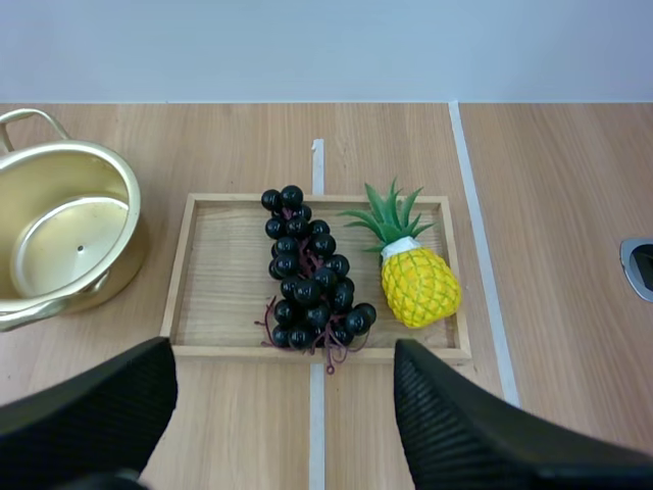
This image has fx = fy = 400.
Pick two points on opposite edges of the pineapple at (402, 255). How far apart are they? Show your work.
Actual size ≈ 12.0 cm
Edge pixels: (378, 194), (430, 323)
Size in the image = √((430 - 378)² + (323 - 194)²) = 139 px
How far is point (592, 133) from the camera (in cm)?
46.1
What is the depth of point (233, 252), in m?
0.386
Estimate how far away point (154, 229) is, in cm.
40.7
